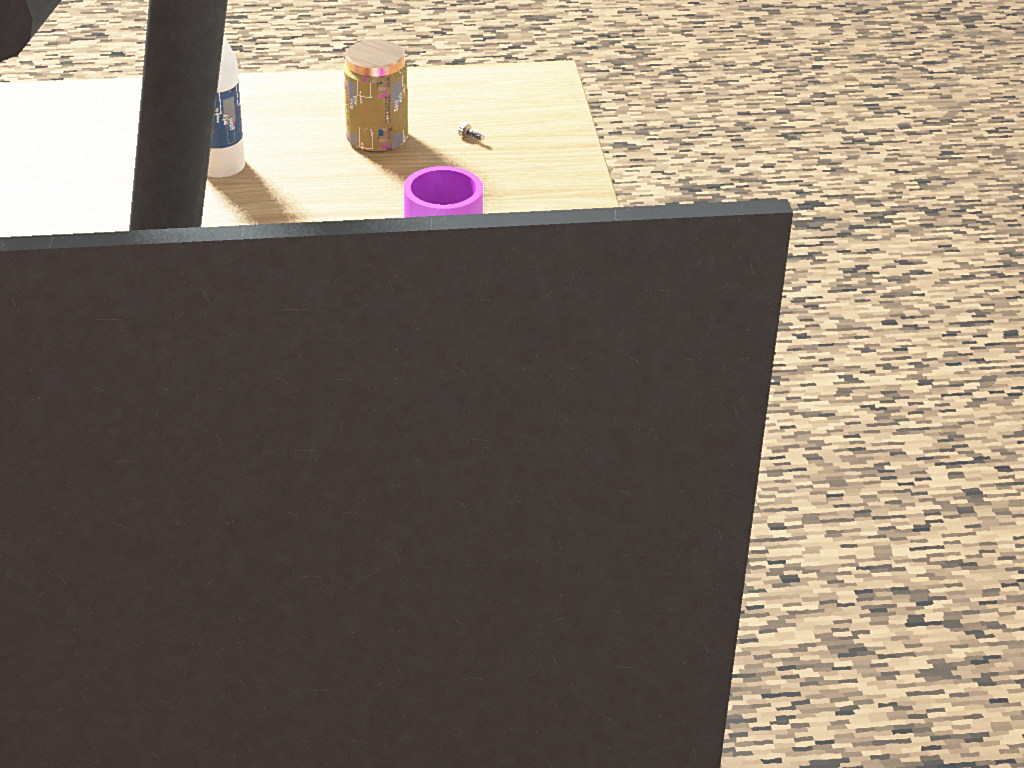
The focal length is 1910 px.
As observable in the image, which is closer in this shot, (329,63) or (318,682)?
(318,682)

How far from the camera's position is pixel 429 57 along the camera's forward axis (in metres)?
4.344

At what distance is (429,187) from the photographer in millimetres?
2243

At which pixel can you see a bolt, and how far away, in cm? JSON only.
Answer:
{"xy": [468, 131], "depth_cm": 237.5}

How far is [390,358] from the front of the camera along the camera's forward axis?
1.562 m

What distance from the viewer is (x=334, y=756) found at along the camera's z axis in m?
1.849

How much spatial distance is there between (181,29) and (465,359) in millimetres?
396

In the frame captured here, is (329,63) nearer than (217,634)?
No

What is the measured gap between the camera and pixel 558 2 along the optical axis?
4574mm

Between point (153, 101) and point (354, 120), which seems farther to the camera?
point (354, 120)

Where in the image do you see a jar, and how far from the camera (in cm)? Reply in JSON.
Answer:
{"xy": [376, 95], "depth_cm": 229.7}

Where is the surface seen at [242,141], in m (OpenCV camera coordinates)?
(-0.324, -0.292, 2.300)

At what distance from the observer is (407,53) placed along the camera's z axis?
4.357m

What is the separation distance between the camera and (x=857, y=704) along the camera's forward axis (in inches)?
110.54

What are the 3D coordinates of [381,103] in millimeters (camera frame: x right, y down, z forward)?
(-157, -338, 2305)

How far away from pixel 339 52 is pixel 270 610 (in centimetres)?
280.9

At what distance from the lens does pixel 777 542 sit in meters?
3.082

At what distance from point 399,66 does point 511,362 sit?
81.4cm

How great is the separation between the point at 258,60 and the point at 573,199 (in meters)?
2.199
